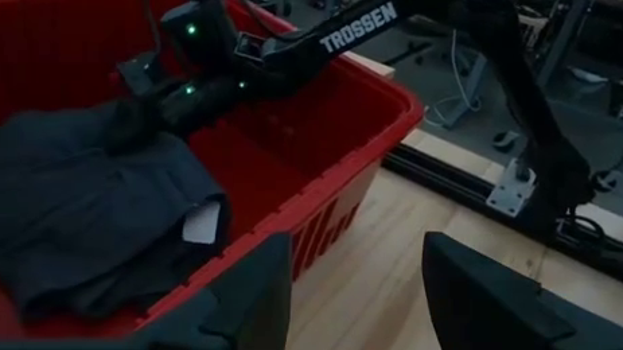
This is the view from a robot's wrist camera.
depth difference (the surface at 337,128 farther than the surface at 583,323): 21.6 inches
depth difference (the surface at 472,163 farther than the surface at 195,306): 29.9 inches
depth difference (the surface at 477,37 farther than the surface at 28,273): 2.7 inches
